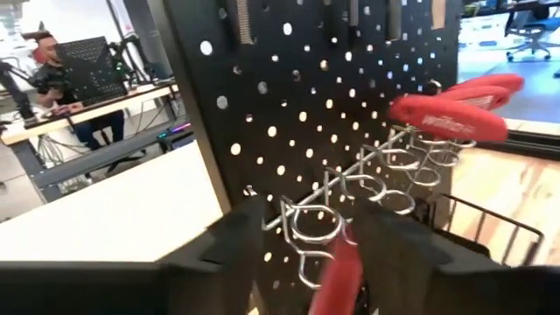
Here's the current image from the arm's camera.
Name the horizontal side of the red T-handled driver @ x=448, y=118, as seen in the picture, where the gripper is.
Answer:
Left.
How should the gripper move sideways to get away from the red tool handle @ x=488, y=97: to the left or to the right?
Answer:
Left.
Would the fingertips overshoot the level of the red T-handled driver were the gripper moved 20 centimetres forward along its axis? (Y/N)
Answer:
Y.
